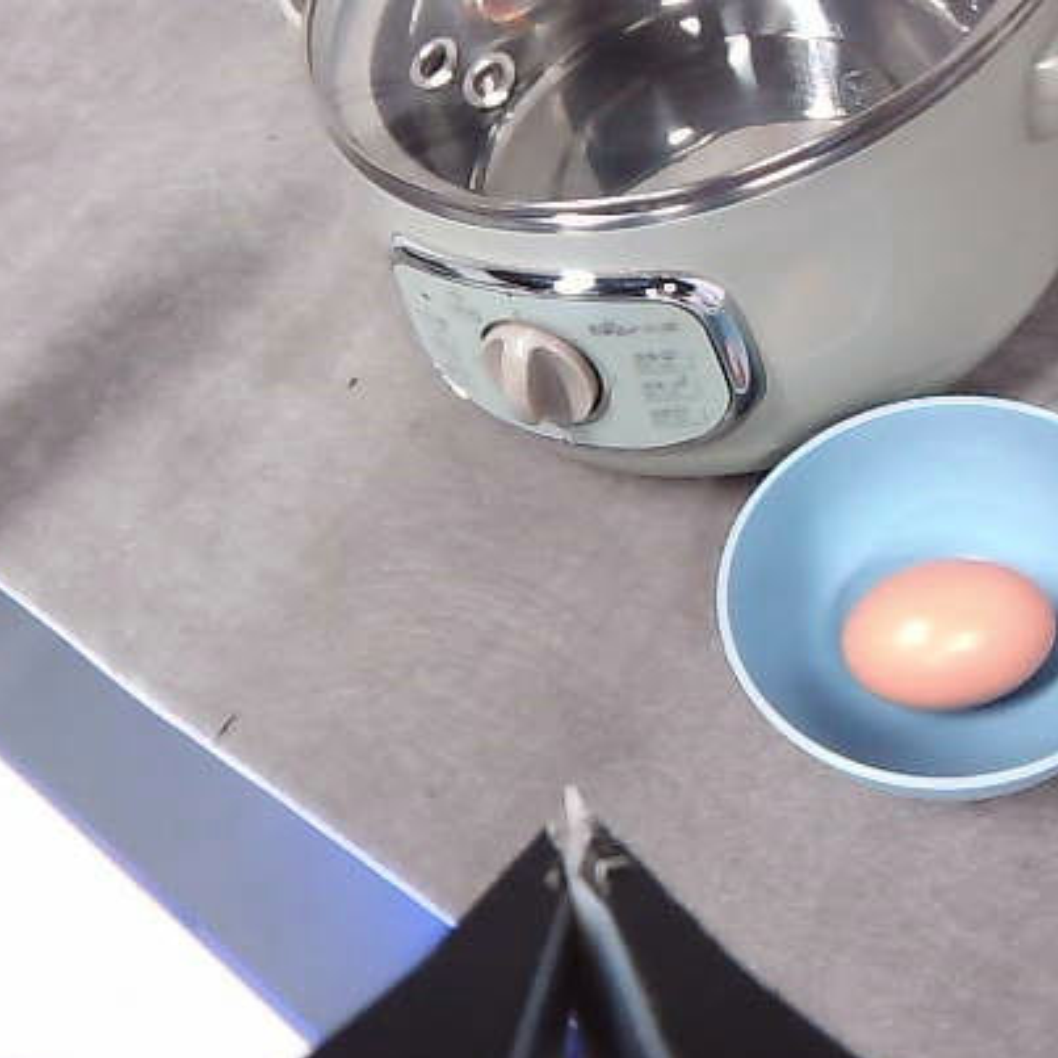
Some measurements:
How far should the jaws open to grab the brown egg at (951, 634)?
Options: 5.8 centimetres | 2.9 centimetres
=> 5.8 centimetres
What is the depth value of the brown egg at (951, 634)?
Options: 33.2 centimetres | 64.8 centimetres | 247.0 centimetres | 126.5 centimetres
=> 33.2 centimetres
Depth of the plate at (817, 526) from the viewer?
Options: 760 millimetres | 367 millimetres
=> 367 millimetres
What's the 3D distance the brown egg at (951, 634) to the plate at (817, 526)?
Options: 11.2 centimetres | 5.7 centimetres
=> 5.7 centimetres
